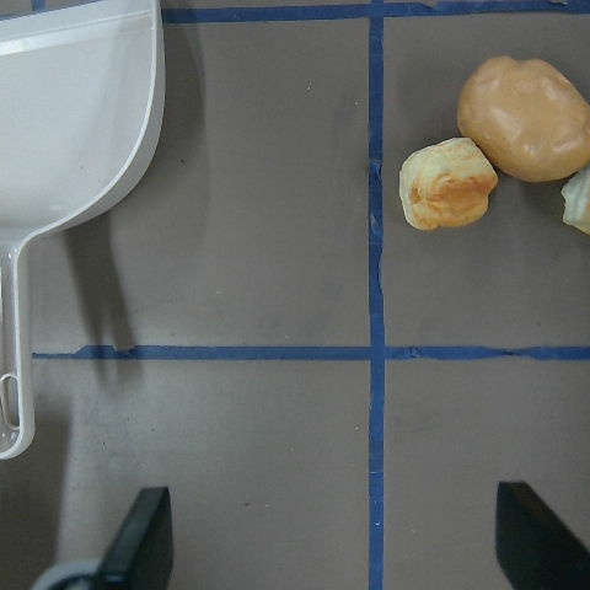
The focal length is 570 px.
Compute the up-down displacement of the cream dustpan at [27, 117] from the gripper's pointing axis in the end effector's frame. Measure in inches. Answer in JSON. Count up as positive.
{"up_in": 6.2}

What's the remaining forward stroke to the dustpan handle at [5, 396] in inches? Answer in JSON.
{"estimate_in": 7.2}

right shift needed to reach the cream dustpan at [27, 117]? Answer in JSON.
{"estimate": false}

